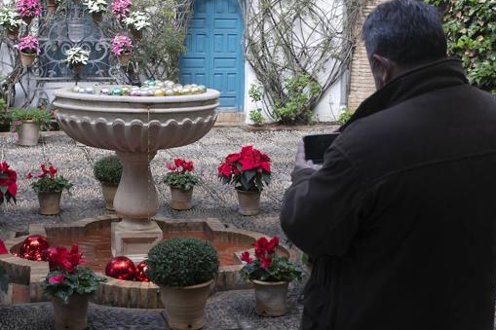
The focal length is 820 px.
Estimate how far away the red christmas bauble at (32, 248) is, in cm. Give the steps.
Endpoints: (19, 248), (49, 248)
True size ≈ 18.4 cm
Apparent size = 49 − 19 = 30 px
Distance from the camera = focal length × true size ÷ apparent size = 820 × 18.4 ÷ 30 = 502.9 cm
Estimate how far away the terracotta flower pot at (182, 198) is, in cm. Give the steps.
Endpoints: (180, 188), (180, 211)
True size ≈ 18.5 cm
Apparent size = 211 − 188 = 23 px
Distance from the camera = focal length × true size ÷ apparent size = 820 × 18.5 ÷ 23 = 659.6 cm
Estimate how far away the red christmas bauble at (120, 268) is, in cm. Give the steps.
Endpoints: (105, 269), (135, 269)
True size ≈ 17.9 cm
Apparent size = 135 − 105 = 30 px
Distance from the camera = focal length × true size ÷ apparent size = 820 × 17.9 ÷ 30 = 489.3 cm
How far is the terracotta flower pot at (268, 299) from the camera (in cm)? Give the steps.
Endpoints: (253, 293), (288, 293)
True size ≈ 18.6 cm
Apparent size = 288 − 253 = 35 px
Distance from the camera = focal length × true size ÷ apparent size = 820 × 18.6 ÷ 35 = 435.8 cm
